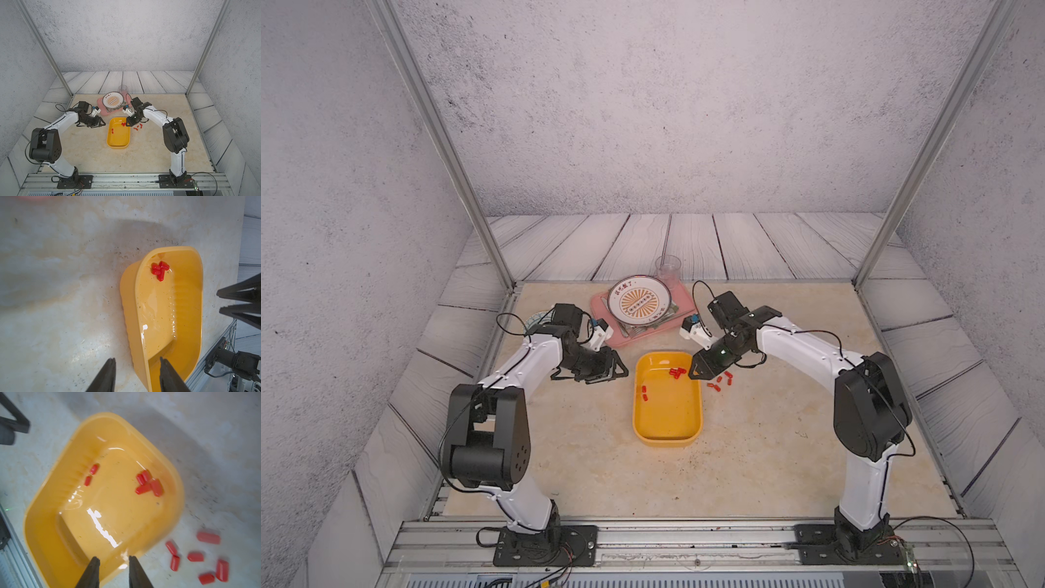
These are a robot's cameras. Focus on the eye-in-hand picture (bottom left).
Prompt: Lateral offset direction of the screw protection sleeves located at [208, 537] relative to the TCP: left or right?
Response: The screw protection sleeves located at [208, 537] is positioned to the gripper's right.

Prompt: To center the gripper on the storage box located at [39, 536], go left or right?
Response: To bring the tool in line with the storage box located at [39, 536], nudge it left.

Prompt: From this vantage point, how far off is the storage box located at [39, 536]? Round it.
Response: The z-distance from the camera to the storage box located at [39, 536] is 8 in.

Prompt: Along the direction of approach, how far does the screw protection sleeves located at [208, 537] lie ahead of the tips? Round it.
Response: The approach-axis offset between the TCP and the screw protection sleeves located at [208, 537] is 2 in.

